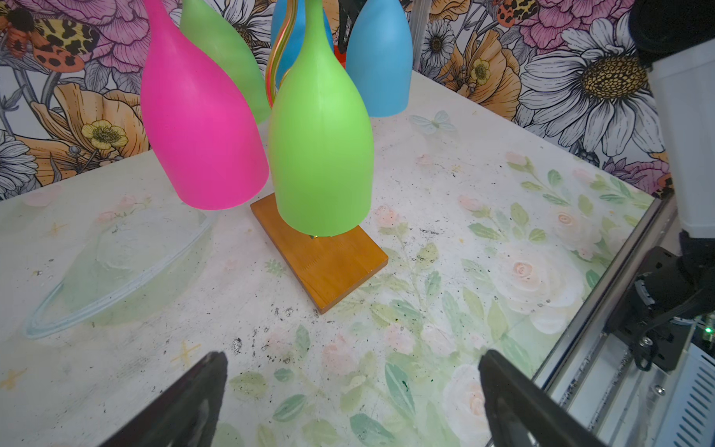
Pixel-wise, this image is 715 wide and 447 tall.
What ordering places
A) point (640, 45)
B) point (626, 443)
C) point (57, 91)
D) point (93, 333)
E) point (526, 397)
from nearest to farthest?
point (526, 397)
point (640, 45)
point (626, 443)
point (93, 333)
point (57, 91)

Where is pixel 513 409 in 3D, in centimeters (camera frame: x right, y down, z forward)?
(4.8, 5.3, 8.2)

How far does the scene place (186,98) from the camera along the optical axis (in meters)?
0.17

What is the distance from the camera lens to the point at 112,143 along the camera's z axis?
513 mm

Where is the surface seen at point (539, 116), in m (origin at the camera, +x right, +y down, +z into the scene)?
(0.465, -0.257, 0.676)

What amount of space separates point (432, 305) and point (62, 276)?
524mm

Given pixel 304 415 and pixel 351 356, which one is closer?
pixel 304 415

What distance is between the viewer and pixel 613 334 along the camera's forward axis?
35.6 centimetres

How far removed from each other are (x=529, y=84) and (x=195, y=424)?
0.85m

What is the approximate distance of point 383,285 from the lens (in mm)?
381

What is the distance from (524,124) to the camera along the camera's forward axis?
0.71 m

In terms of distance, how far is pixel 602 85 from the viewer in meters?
0.56

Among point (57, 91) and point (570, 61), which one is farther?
point (570, 61)

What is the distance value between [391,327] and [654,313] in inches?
13.71

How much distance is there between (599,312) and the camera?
37.4cm

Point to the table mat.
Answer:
[434, 196]

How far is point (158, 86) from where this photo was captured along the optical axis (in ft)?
0.55

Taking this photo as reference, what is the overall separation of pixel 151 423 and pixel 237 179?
17.8 cm
